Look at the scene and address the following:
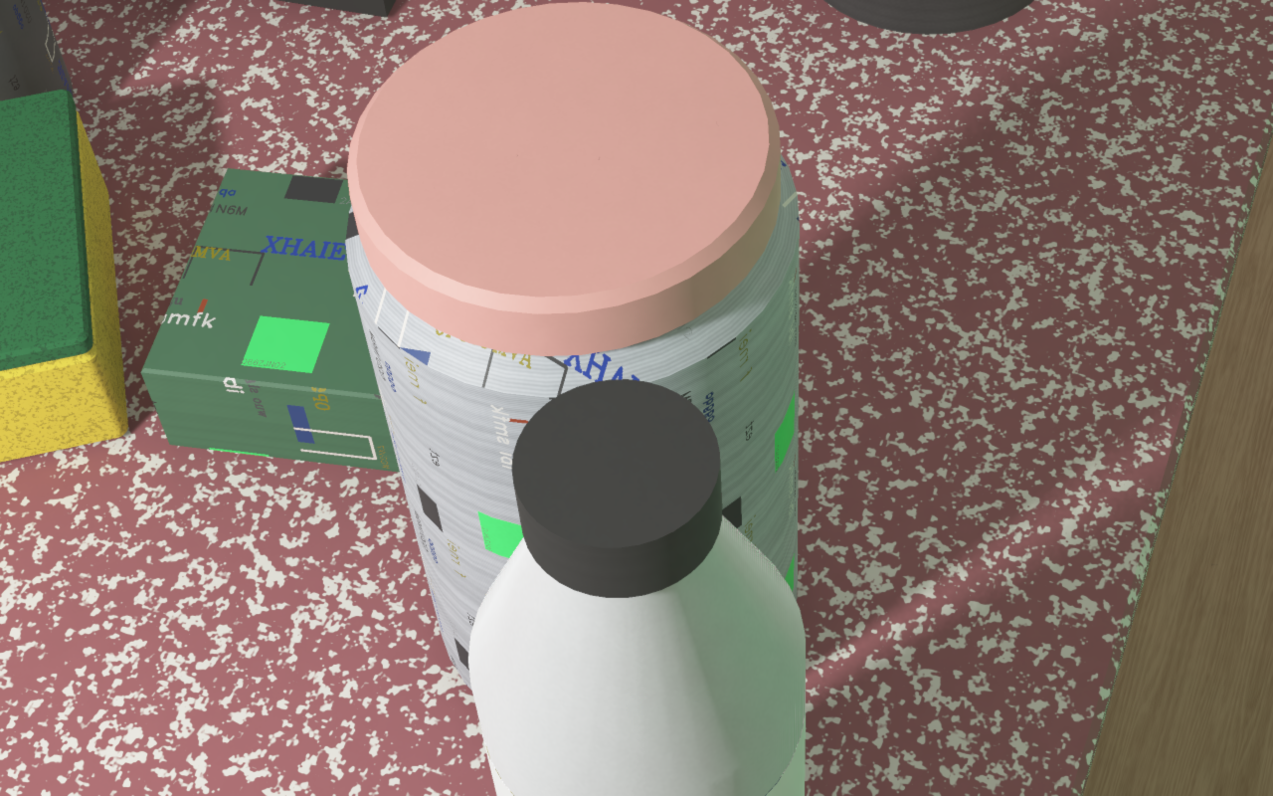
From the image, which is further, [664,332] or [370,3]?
[370,3]

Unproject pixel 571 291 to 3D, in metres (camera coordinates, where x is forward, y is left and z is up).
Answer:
(0.338, 0.011, 0.018)

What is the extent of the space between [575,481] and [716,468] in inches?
0.80

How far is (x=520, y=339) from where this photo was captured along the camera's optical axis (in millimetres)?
344

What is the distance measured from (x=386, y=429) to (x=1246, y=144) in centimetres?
24.7

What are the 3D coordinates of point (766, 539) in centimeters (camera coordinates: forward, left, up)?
(41.5, -2.6, -2.9)

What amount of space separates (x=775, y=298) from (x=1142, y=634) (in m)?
1.149

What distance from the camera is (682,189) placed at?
35.1cm

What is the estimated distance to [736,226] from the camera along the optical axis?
13.60 inches

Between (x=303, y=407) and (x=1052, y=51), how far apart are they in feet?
0.792

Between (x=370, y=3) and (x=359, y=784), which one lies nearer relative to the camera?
(x=359, y=784)

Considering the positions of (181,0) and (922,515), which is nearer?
(922,515)

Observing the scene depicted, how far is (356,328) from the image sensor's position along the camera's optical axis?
1.621 ft

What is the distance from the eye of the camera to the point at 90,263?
0.512 meters

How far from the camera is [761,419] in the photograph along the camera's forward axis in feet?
1.255

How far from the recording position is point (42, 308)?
0.491m

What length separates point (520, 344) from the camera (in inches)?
13.59
